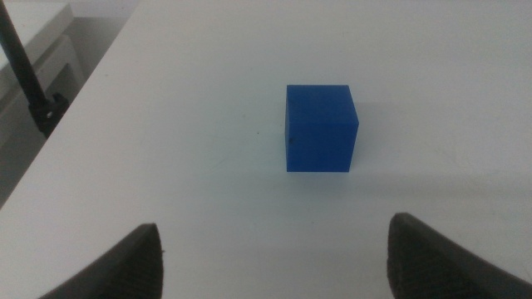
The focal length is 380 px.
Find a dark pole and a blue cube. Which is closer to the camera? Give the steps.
Dark pole: at (24, 75), depth ≈ 42.5 cm
Blue cube: at (321, 127), depth ≈ 25.7 cm
Depths: 25.7 < 42.5
Closer to the camera: blue cube
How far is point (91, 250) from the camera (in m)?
0.241
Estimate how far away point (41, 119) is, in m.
0.450
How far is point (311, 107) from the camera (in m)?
0.267
